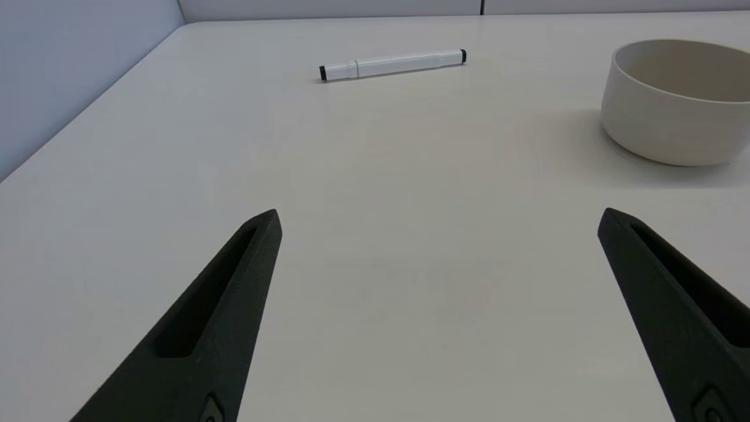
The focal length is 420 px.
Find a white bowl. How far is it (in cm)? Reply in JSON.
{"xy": [667, 100], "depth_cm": 26.9}
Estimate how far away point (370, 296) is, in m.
0.224
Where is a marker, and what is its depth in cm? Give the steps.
Location: (365, 67)
Edges: (320, 73), (466, 55)
Size in the image = √((466 − 320)² + (73 − 55)²) = 147 px
Actual size ≈ 15.2 cm
Distance = focal length × actual size ÷ size in the image = 420 × 15.2 ÷ 147 = 43.4 cm
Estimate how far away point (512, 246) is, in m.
0.248
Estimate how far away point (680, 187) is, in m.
0.287
